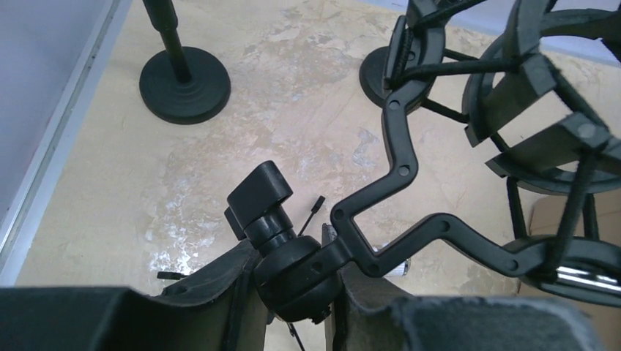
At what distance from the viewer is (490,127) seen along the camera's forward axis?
151 mm

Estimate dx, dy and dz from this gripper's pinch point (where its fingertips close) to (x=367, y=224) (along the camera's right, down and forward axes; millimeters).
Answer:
(74, 33, 246)

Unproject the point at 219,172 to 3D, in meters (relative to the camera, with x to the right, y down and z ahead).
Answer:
(-0.116, -0.007, 0.380)

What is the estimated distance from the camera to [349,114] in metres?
0.441

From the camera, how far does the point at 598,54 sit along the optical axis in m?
0.579

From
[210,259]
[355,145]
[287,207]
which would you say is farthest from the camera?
[355,145]

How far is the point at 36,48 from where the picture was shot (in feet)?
1.204

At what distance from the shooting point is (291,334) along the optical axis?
0.338m

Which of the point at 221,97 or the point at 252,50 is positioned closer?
the point at 221,97

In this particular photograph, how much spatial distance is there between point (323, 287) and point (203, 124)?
0.342 meters

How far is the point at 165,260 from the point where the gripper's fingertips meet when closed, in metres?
0.253

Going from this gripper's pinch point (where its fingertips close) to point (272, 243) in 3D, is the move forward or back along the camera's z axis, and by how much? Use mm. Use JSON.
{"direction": "back", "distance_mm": 35}

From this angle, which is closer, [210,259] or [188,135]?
[210,259]

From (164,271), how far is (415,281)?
11.39 inches

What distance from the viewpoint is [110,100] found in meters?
0.383

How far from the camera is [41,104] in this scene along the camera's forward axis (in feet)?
1.255

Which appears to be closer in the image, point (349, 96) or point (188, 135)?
point (188, 135)

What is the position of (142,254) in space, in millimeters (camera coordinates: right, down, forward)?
(-186, 82, 336)

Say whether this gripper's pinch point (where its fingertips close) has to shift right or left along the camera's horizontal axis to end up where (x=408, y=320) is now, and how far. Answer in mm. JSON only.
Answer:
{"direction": "right", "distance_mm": 18}

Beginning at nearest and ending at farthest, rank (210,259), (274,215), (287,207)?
(274,215) < (210,259) < (287,207)

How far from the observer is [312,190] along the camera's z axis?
0.395 m

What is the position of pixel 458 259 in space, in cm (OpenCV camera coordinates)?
(18.3, 10.4, 40.2)

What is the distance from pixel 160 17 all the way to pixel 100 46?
0.194 meters

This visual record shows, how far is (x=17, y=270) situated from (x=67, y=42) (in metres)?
0.289

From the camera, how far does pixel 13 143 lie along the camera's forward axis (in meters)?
0.353

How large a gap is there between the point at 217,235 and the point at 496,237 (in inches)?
14.25
